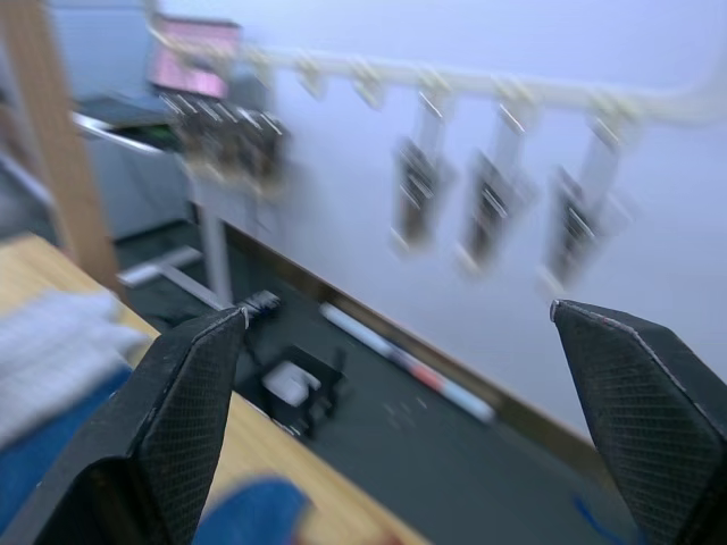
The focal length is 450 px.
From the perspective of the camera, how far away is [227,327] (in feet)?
0.305

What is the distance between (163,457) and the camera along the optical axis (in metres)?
0.063

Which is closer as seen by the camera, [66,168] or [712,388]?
[712,388]

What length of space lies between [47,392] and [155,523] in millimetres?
371

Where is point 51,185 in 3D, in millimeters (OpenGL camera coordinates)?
(-341, 90, -481)

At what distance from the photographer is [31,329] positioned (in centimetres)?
41.6

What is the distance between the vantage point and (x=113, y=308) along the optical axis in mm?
458

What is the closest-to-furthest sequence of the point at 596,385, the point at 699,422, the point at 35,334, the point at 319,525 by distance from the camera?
the point at 699,422 < the point at 596,385 < the point at 319,525 < the point at 35,334

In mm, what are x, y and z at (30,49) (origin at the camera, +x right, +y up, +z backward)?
(-317, 208, -418)

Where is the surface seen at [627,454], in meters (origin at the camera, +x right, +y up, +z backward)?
(0.046, -0.033, -0.076)

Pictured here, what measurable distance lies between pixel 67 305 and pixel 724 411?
1.747ft

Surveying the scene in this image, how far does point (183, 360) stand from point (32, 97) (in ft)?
1.674

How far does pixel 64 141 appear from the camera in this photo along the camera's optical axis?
467mm

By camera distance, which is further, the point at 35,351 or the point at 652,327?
the point at 35,351

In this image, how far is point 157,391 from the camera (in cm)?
6.6

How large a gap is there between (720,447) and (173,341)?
8.5cm

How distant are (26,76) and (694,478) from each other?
1.862 ft

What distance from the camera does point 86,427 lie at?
0.062 m

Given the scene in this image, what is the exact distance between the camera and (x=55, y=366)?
0.377m

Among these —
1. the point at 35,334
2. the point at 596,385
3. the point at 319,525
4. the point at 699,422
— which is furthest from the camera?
the point at 35,334

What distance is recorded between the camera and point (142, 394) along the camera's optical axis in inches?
2.62

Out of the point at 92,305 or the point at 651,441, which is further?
the point at 92,305
